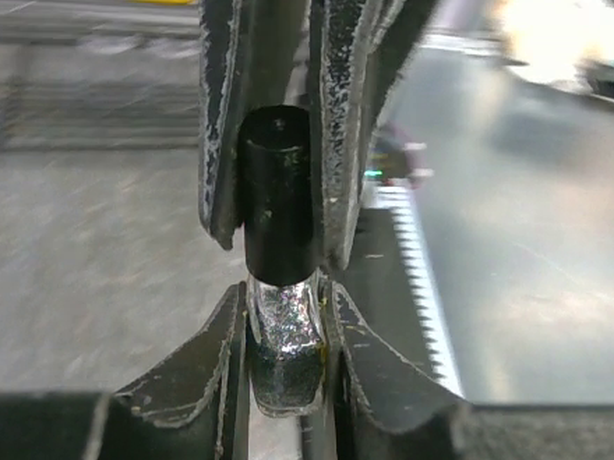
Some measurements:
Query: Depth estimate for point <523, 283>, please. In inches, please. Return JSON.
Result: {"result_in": 20.8}
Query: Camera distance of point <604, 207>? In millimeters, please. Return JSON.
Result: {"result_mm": 626}
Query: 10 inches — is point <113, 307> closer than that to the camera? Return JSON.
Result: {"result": false}
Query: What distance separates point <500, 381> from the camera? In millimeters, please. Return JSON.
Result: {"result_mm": 456}
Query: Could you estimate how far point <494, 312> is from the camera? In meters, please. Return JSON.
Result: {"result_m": 0.500}
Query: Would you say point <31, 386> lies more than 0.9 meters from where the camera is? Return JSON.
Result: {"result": false}
